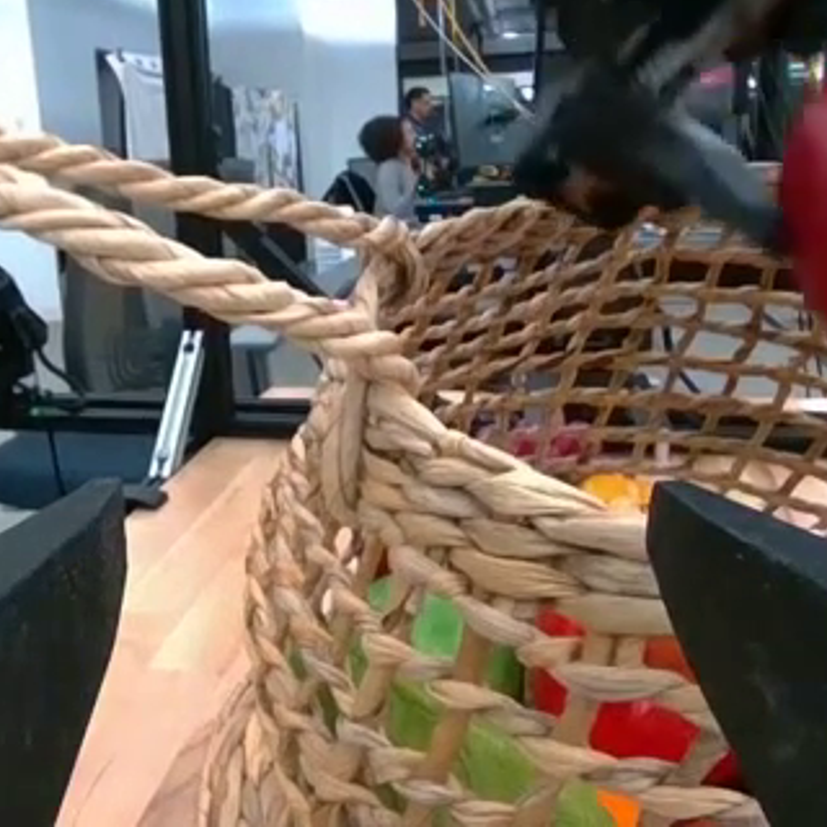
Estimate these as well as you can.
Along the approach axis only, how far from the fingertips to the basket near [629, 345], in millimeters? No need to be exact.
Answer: 289
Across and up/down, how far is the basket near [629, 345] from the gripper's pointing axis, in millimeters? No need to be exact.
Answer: right: 138 / down: 77
